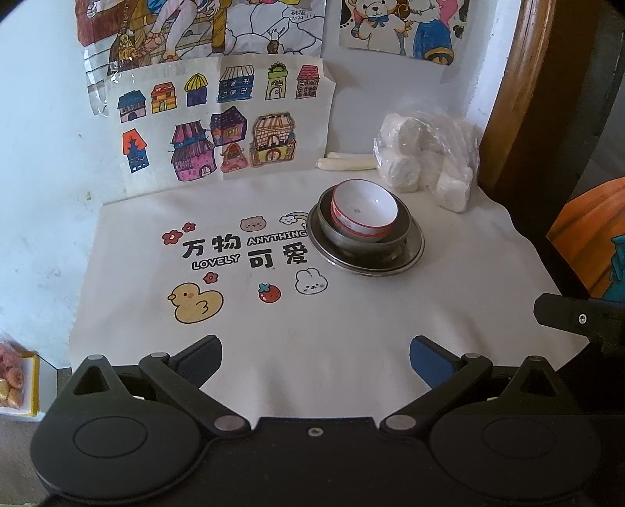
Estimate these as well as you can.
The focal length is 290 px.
Operator: Using pixel coordinates with the origin at the top-left corner, does the white bunny at <311, 282> have a smaller x value than the yellow duck at <195, 302>?
Robot: no
Operator: If the arm picks up objects in order from the left of the image to the right, which does it grab first, the yellow duck at <195, 302> or the white bunny at <311, 282>?
Robot: the yellow duck
Operator: Suppose the picture is rotated 270 degrees counterclockwise. Is the flat metal plate at <414, 254> then in the bottom or top half?
Robot: bottom
